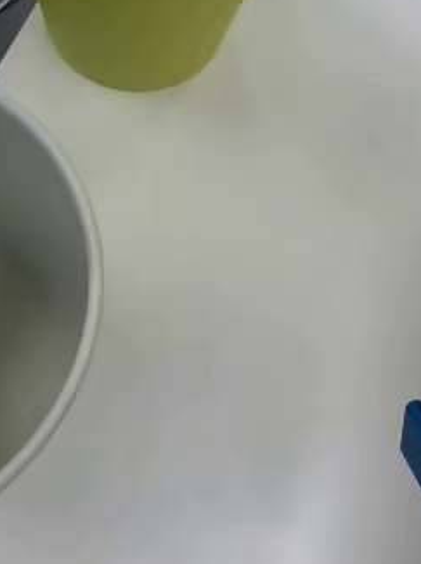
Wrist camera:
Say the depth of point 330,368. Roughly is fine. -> 21 in
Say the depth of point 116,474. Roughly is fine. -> 19 in
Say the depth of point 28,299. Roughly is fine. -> 19 in
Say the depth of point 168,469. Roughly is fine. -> 20 in
